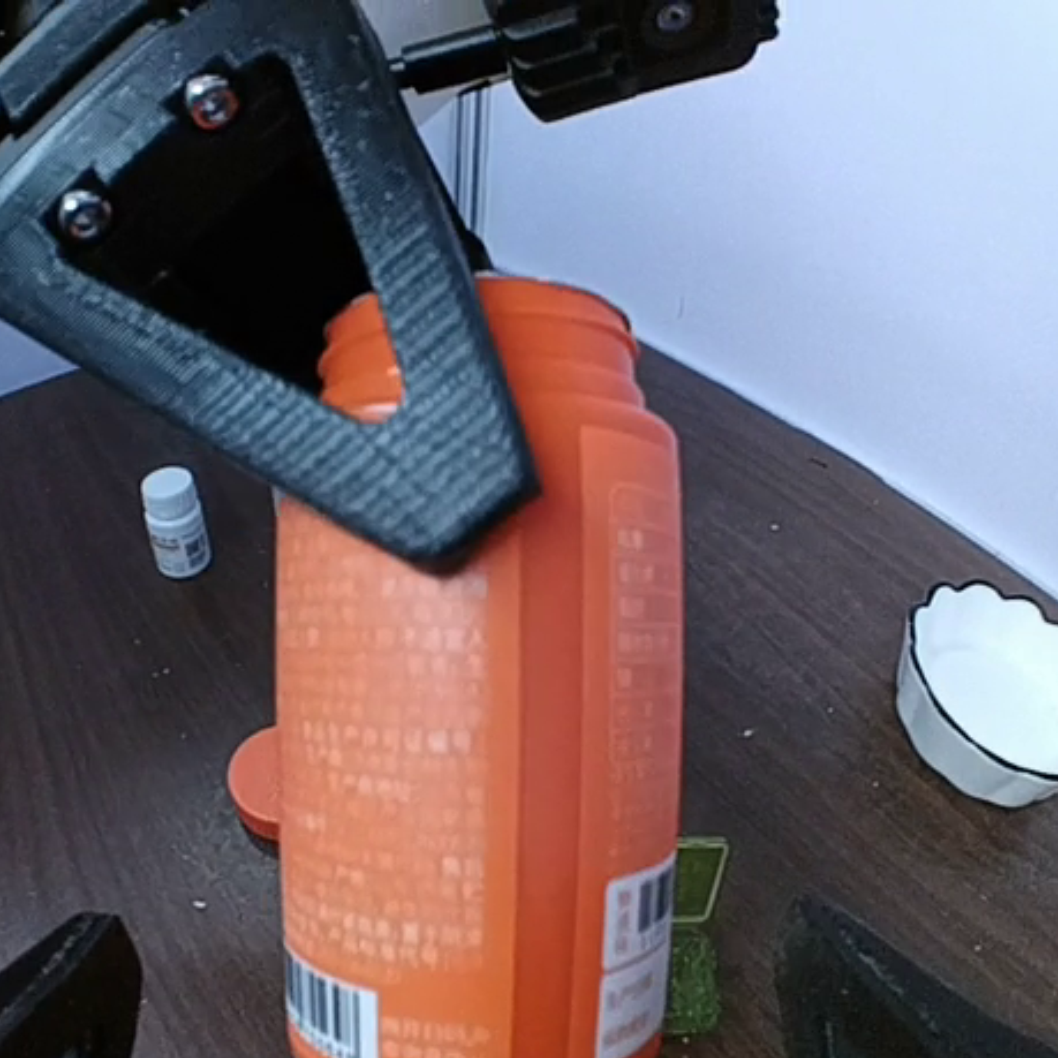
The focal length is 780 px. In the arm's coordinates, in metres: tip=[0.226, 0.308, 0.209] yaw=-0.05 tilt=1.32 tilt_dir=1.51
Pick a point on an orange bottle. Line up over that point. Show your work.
Orange bottle: at (482, 715)
Going straight down, the gripper lands at: (457, 966)
Offset right in the picture ≈ 0.001 m
Offset up in the picture ≈ 0.012 m
Picture right, in the arm's axes = (cos(yaw), sin(yaw)) = (cos(-0.05), sin(-0.05)) = (0.999, -0.050)
Picture up, in the arm's axes = (-sin(yaw), cos(yaw)) = (0.050, 0.999)
Move = offset right × picture right + offset up × picture up = 0.001 × (0.999, -0.050) + 0.012 × (0.050, 0.999) = (0.002, 0.012) m
New position = tip + move = (0.226, 0.308) + (0.002, 0.012) = (0.228, 0.320) m
Distance to move = √(0.002² + 0.012²) = 0.012 m
Lined up to begin with (within 0.02 m)? 0.012 < 0.02, so yes
